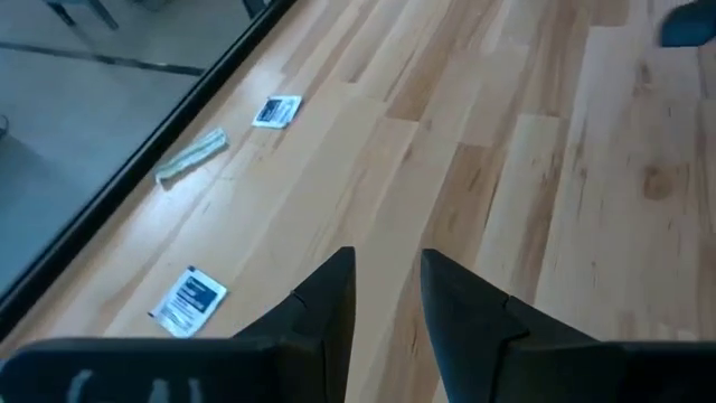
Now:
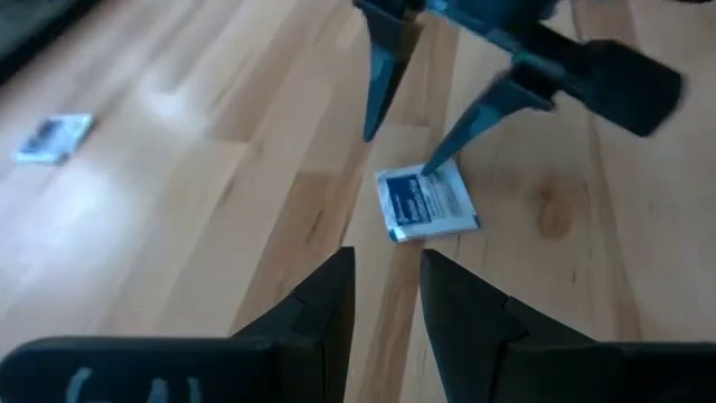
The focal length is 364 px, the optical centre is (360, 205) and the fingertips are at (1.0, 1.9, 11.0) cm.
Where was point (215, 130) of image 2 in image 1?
[392, 111]
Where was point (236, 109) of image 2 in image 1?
[407, 95]
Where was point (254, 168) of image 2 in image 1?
[425, 142]
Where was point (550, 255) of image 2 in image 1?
[652, 211]
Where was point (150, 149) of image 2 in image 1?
[346, 124]
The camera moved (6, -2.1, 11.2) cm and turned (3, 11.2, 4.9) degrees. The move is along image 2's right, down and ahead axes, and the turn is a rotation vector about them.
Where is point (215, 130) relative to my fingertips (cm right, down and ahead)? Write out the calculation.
Match in image 1: (392, 111)
Lens distortion: small
With the camera's turn undone = (392, 111) rotated by (-3, -11.2, -4.9) degrees = (313, 131)
Shift in x = 313 - 215 = 98 px
Pixels from centre = 313 - 360 = -47 px
Depth = (focal length * move right - pixels from centre * move ahead) / shift = (364 * 6 - (-47) * 11.2) / 98 = (2184 - (-526.4)) / 98 = 2710.4 / 98 = 27.7 cm
Right of the camera = (x - centre x) * depth / focal length = (215 - 360) * 27.7 / 364 = -11.0 cm
Down from the camera = (y - centre y) * depth / focal length = (130 - 205) * 27.7 / 364 = -5.7 cm
From the fingertips = (right, down, depth) - fingertips = (-11.0, -5.7, 27.7) - (1.0, 1.9, 11.0) = (-12.0, -7.6, 16.7) cm
If I closed now, would that point be between the fingertips? no
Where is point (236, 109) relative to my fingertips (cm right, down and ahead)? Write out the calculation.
Match in image 1: (407, 95)
Lens distortion: small
With the camera's turn undone = (407, 95) rotated by (-3, -11.2, -4.9) degrees = (327, 115)
Shift in x = 327 - 236 = 91 px
Pixels from centre = 327 - 360 = -33 px
Depth = (focal length * move right - pixels from centre * move ahead) / shift = (364 * 6 - (-33) * 11.2) / 91 = (2184 - (-369.6)) / 91 = 2553.6 / 91 = 28.1 cm
Right of the camera = (x - centre x) * depth / focal length = (236 - 360) * 28.1 / 364 = -9.6 cm
Down from the camera = (y - centre y) * depth / focal length = (109 - 205) * 28.1 / 364 = -7.4 cm
From the fingertips = (right, down, depth) - fingertips = (-9.6, -7.4, 28.1) - (1.0, 1.9, 11.0) = (-10.6, -9.3, 17.1) cm
If I closed now, would that point be between the fingertips? no
